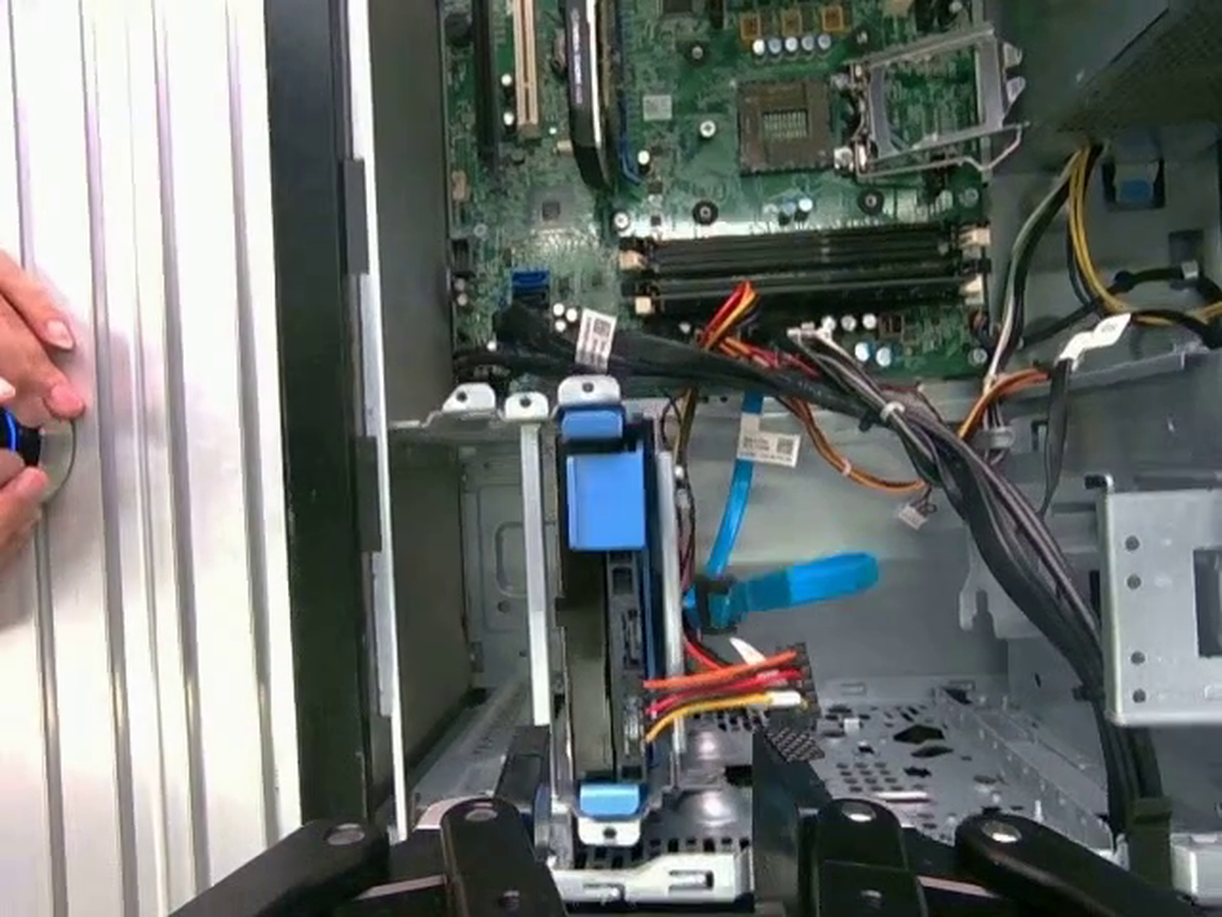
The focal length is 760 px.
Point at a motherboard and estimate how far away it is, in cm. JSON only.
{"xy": [764, 113], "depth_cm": 34.5}
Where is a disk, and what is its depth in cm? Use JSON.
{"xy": [615, 499], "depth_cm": 21.1}
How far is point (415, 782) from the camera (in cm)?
23.5
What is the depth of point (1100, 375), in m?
0.245
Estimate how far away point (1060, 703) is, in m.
0.297
